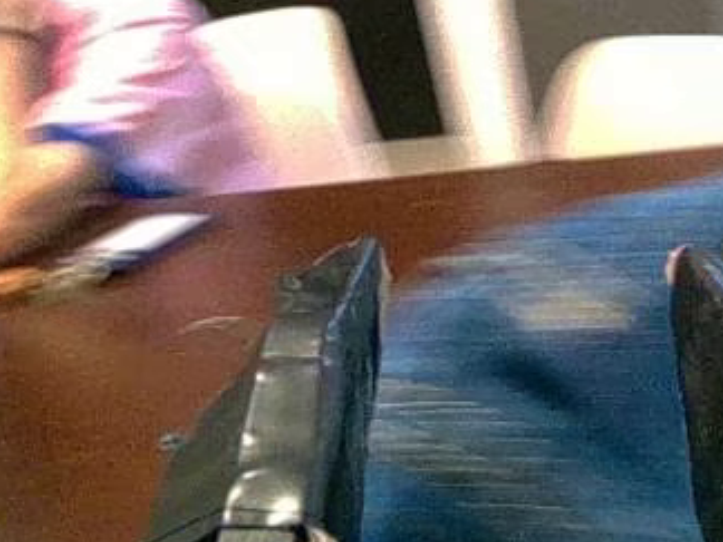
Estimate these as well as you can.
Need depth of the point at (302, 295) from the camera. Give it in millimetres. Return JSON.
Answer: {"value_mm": 91}
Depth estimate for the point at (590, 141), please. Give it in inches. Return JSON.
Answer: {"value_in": 32.2}
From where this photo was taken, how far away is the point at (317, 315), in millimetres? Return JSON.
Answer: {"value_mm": 86}
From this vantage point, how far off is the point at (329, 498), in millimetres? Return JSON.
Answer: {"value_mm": 74}
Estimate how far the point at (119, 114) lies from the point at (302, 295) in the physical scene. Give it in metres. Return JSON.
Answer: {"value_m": 0.754}
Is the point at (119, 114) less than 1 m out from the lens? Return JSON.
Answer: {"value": true}
